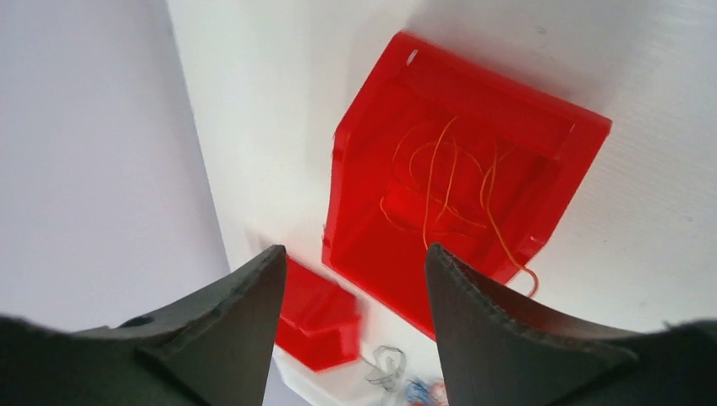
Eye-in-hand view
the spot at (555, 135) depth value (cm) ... 17.6
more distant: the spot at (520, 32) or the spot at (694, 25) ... spot at (520, 32)
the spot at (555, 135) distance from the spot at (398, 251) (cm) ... 16.6
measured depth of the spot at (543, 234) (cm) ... 17.1
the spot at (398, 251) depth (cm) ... 31.2
